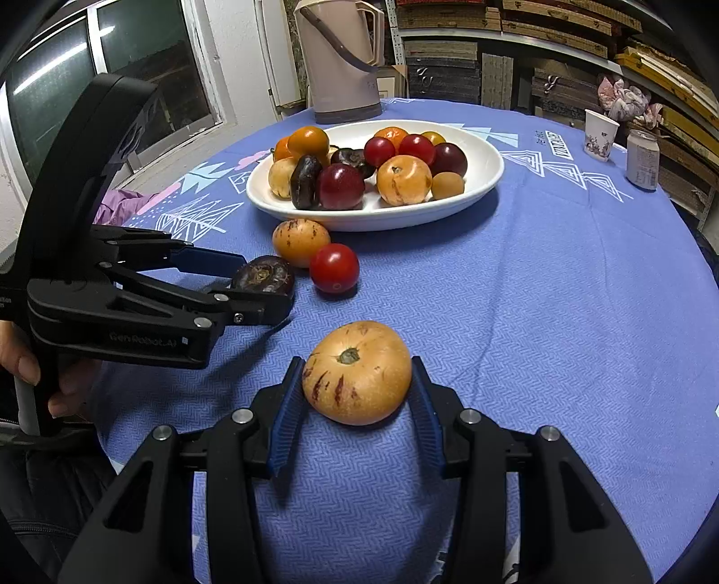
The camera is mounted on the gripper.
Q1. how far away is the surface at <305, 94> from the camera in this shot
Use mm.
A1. approximately 1403 millimetres

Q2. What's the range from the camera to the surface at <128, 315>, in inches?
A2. approximately 2.9 inches

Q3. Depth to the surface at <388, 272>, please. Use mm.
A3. approximately 179 millimetres

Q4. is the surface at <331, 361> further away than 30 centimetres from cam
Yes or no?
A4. no

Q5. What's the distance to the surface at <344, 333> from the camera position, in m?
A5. approximately 0.117 metres

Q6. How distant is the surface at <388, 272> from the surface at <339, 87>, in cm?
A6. approximately 49.9 centimetres

